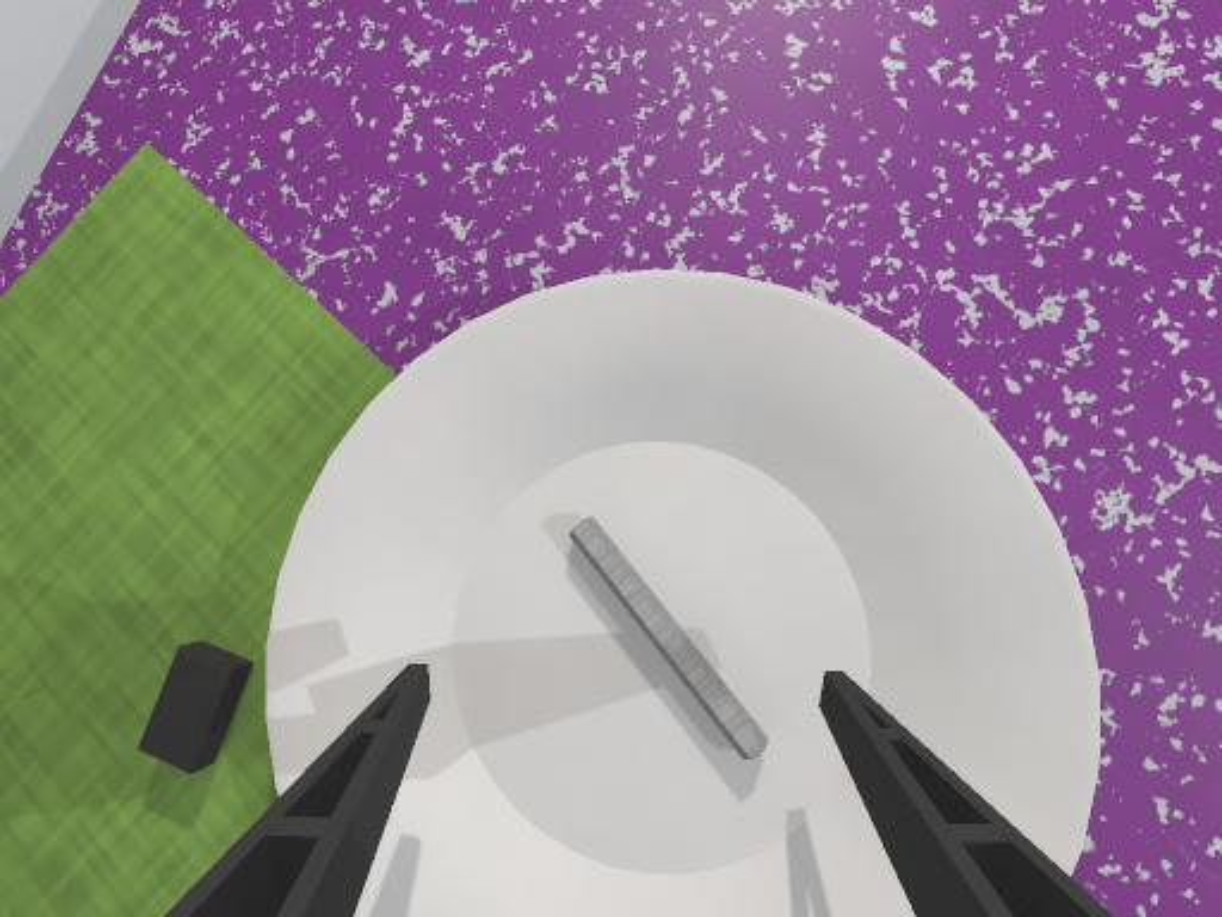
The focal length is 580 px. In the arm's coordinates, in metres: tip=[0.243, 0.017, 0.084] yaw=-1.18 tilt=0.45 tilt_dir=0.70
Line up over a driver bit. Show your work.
Driver bit: pixel (669, 641)
Spot straight below the gripper: (635, 660)
Error right in the picture ≈ 0.008 m
Error up in the picture ≈ 0.007 m
Picture right, in the arm's axes = (cos(yaw), sin(yaw)) = (cos(-1.18), sin(-1.18)) = (0.381, -0.925)
Picture up, in the arm's axes = (-sin(yaw), cos(yaw)) = (0.925, 0.381)
Move = error right × picture right + error up × picture up = 0.008 × (0.381, -0.925) + 0.007 × (0.925, 0.381) = (0.010, -0.005) m
Target = tip + move = (0.243, 0.017) + (0.010, -0.005) = (0.253, 0.012) m
Distance to move = √(0.010² + (-0.005)²) = 0.011 m
Lined up before the move (within 0.02 m)? 0.011 < 0.02, so yes
